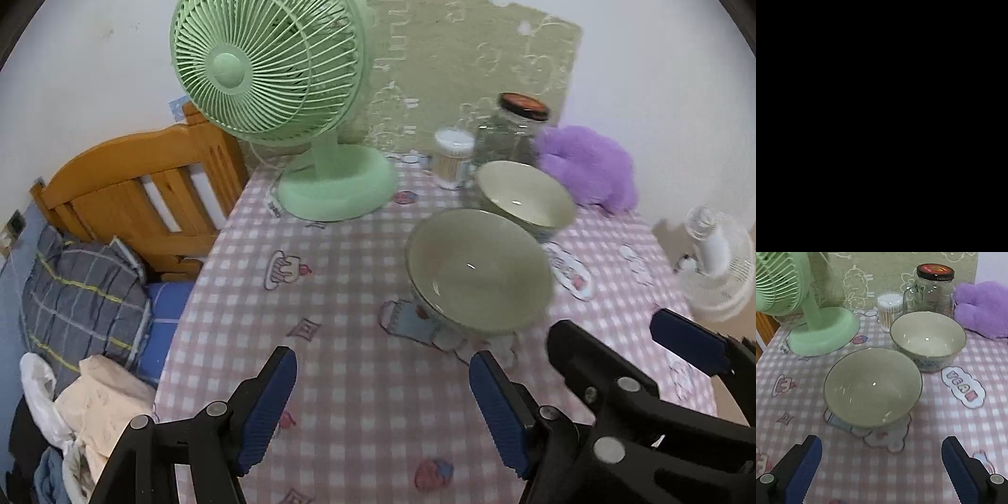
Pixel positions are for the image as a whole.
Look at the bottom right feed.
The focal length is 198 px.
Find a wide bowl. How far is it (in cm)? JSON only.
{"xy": [872, 387], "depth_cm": 29.6}
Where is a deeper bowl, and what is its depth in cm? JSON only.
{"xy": [927, 341], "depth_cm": 34.6}
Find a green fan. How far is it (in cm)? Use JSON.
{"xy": [770, 274], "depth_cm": 20.5}
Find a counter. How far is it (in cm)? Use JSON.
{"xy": [994, 424], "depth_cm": 27.0}
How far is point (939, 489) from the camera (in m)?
0.225
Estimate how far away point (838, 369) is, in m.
0.273
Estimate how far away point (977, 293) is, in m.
0.362
